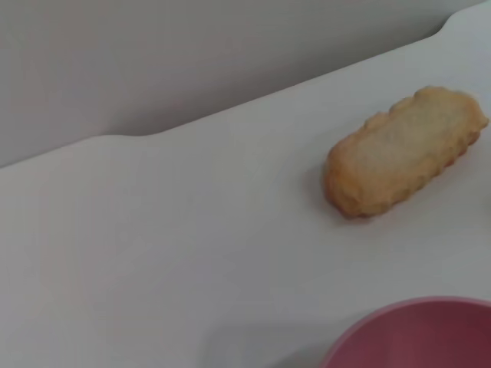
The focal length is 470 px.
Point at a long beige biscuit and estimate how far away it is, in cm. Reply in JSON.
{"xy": [403, 149], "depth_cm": 34.0}
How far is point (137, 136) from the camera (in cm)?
42.8
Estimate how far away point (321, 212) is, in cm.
35.6
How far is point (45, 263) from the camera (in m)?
0.348
